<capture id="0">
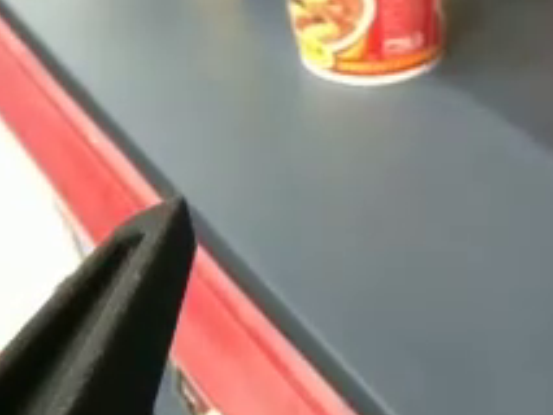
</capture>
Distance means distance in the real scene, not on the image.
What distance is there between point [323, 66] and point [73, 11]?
13.3 centimeters.
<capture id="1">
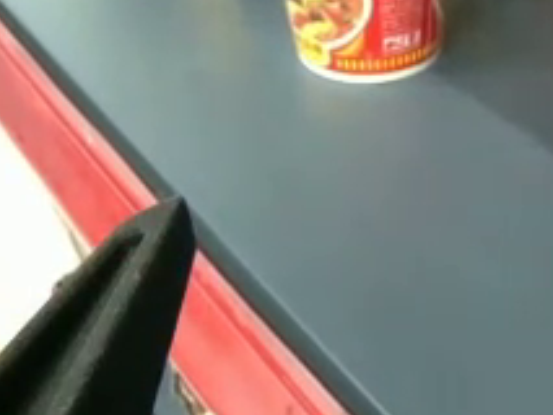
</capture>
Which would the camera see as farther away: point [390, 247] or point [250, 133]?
Point [250, 133].
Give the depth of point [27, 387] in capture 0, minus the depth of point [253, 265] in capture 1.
-18.1 centimeters.
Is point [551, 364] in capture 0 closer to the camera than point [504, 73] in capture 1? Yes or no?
Yes.
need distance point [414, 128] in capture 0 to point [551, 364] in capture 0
11.9 centimeters.
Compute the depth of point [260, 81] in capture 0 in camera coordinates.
35.8 centimeters.
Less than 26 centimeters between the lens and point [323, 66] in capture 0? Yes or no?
No.
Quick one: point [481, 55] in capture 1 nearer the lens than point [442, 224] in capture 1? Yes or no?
No.
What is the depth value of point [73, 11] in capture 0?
42.0 centimeters.
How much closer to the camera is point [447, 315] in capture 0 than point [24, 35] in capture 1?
15.7 centimeters.
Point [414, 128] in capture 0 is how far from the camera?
32.1 centimeters.
